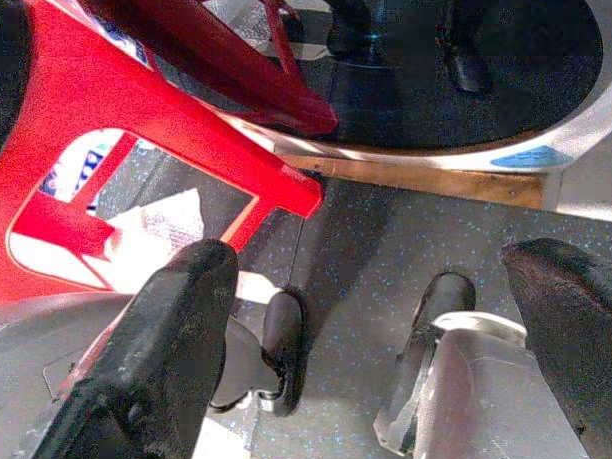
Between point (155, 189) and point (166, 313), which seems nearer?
point (166, 313)

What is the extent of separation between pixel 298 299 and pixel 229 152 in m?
0.292

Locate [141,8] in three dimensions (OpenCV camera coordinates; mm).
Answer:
(-155, -208, 378)

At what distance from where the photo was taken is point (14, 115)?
29.3 cm

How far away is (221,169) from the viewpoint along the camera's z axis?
51.0cm

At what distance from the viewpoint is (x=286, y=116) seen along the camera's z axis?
1.970ft

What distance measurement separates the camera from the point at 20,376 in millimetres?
170

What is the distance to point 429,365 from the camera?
242 mm

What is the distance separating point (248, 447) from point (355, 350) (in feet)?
0.894

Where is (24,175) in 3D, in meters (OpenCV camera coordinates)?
(-0.245, -0.047, 0.350)

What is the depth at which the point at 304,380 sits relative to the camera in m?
0.668

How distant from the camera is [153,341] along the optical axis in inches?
2.38

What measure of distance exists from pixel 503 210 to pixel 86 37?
1.831 feet

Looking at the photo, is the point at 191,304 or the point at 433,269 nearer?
the point at 191,304

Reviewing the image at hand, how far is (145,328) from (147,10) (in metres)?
0.409

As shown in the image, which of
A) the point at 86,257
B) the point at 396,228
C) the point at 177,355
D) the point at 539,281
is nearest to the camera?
the point at 177,355

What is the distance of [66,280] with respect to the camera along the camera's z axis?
0.447 metres

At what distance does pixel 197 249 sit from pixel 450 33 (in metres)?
0.559

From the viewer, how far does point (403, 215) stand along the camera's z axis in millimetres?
642

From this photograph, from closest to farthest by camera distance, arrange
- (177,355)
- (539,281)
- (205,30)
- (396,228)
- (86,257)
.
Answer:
(177,355) → (539,281) → (205,30) → (396,228) → (86,257)

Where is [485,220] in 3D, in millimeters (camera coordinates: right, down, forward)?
(268, -13, 601)

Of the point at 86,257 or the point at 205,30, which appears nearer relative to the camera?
the point at 205,30

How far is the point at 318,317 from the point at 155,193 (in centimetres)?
43.3
